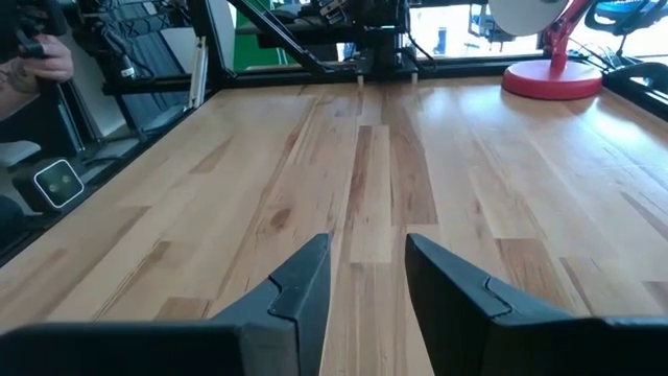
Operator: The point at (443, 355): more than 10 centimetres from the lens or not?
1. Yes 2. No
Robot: 2
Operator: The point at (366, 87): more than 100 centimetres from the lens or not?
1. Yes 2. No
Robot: 2
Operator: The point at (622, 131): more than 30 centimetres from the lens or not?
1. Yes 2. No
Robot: 1
